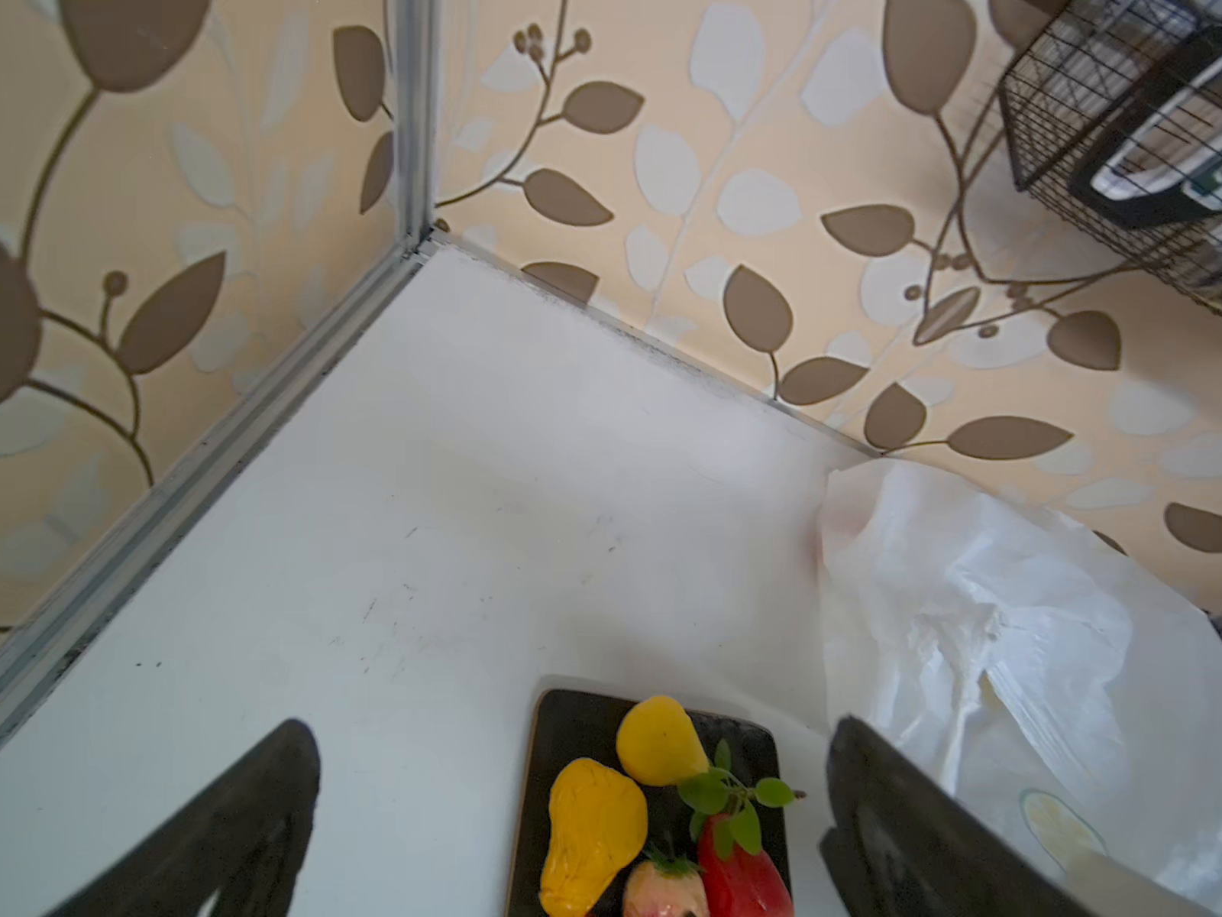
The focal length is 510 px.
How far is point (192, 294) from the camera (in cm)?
39.6
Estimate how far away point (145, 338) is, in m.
0.372
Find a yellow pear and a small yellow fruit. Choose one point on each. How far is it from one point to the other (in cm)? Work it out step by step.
Yellow pear: pixel (589, 826), depth ≈ 32.1 cm
Small yellow fruit: pixel (658, 742), depth ≈ 35.5 cm
Gap in the image plane ≈ 5.8 cm
Depth gap = 35.5 - 32.1 = 3.4 cm
Straight-line distance = √(gap in the image plane² + depth gap²) = √(5.8² + 3.4²) = 6.7 cm
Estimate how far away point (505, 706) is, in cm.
39.4
